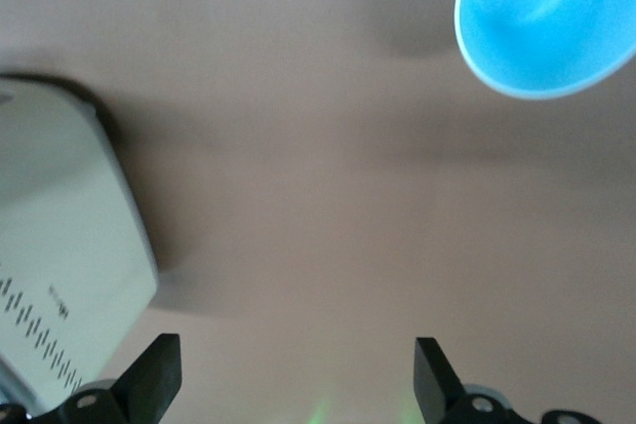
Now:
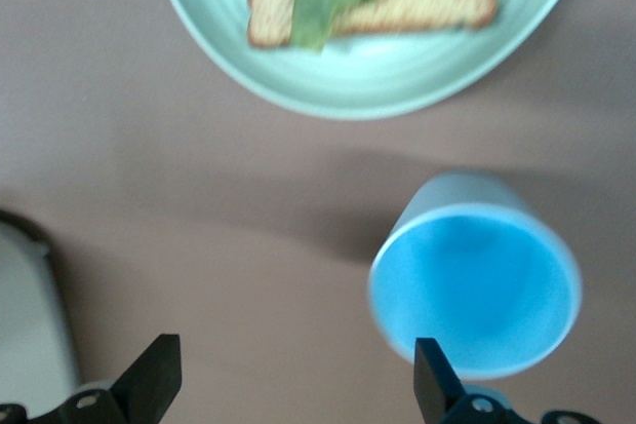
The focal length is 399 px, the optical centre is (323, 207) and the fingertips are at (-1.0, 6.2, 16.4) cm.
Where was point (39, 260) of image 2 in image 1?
[92, 116]
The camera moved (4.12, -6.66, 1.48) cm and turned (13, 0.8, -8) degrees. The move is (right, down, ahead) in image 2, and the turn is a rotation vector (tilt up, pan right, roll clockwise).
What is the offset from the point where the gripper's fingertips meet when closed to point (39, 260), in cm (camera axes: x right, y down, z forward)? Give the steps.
In image 1: (92, 116)
Lens distortion: small
Corrected for the turn = (92, 116) rotated by (-13, -0.8, 8) degrees = (101, 177)
Disparity in y = 177 - 260 = -83 px
Pixels from centre = 177 - 207 = -30 px
Depth = (focal length · move down - pixels from centre · move ahead) / disparity = (399 · (-6.66) - (-30) · 1.48) / (-83) = (-2657.34 - (-44.4)) / (-83) = -2612.94 / (-83) = 31.5 cm
Right of the camera ≈ -22.7 cm
Down from the camera ≈ 4.2 cm
From the fingertips = (right, down, depth) - fingertips = (-22.7, 4.2, 31.5) - (-1.0, 6.2, 16.4) = (-21.7, -2.0, 15.1) cm
Would closing now pinch that exact spot? no
